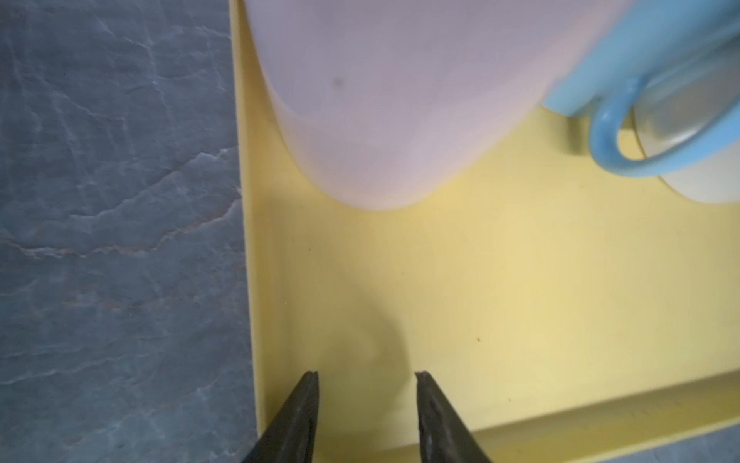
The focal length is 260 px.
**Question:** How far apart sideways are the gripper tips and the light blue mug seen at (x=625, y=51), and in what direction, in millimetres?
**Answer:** Right 91 mm

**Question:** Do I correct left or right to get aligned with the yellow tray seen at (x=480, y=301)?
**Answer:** Right

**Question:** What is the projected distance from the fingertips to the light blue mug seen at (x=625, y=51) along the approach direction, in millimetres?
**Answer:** 45 mm

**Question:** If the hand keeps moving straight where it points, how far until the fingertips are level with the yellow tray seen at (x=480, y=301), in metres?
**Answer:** 0.026 m

